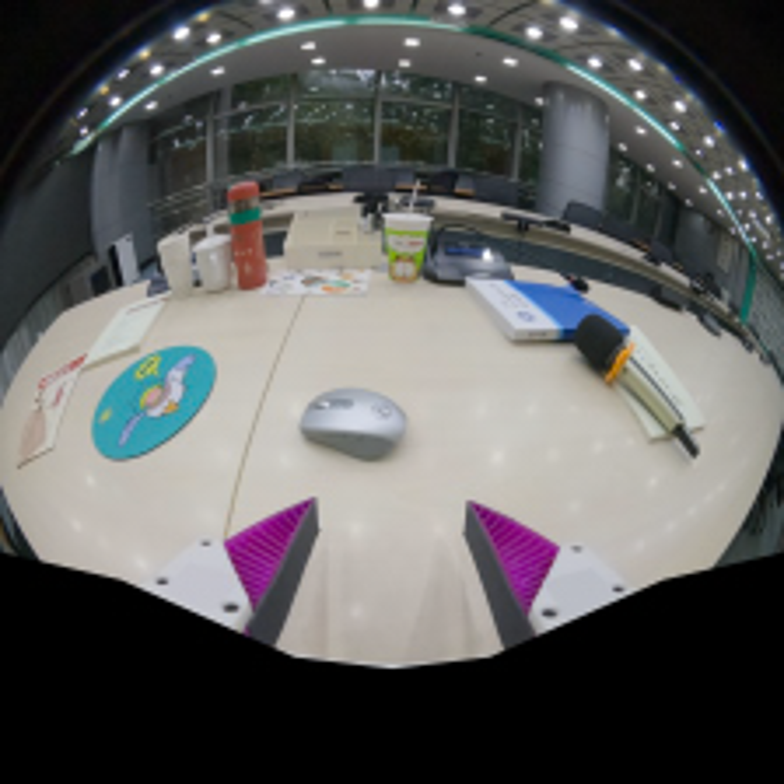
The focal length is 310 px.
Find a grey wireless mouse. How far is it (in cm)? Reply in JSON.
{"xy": [358, 421], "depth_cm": 25.9}
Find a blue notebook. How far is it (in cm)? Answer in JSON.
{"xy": [523, 313], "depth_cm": 45.6}
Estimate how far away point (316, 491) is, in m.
0.242
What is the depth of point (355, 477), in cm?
25.5
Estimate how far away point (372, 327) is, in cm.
44.3
